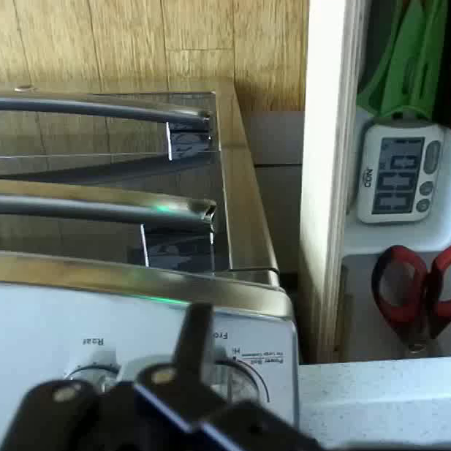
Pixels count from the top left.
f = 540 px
How far into the scene is the white timer, counting from the camera?
[A] 41.8 cm
[B] 86.2 cm

[A]

What's the distance to the open drawer from the camera position?
[A] 85.8 cm
[B] 40.9 cm

[B]

I need the width of the white timer.
[A] 6.1 cm
[B] 9.0 cm
[C] 13.3 cm

[A]

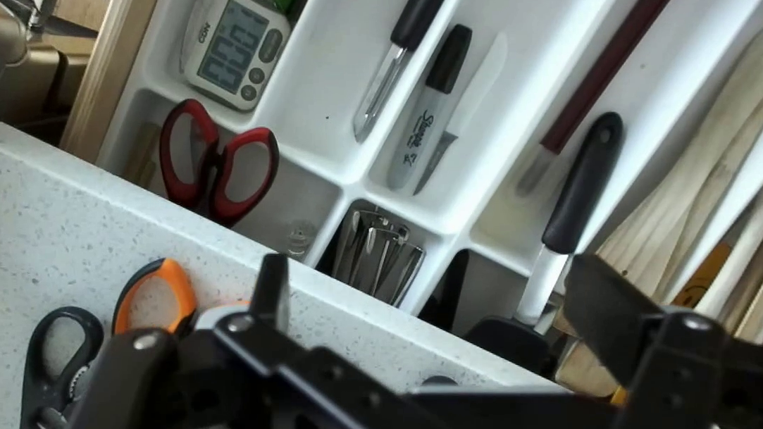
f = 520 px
How far into the scene is the marker, counting from the camera?
[A] 41.9 cm
[B] 19.7 cm

[A]

What's the distance to the slim knife from the camera position?
[A] 80.5 cm
[B] 21.8 cm
[C] 41.8 cm
[D] 154.8 cm

[C]

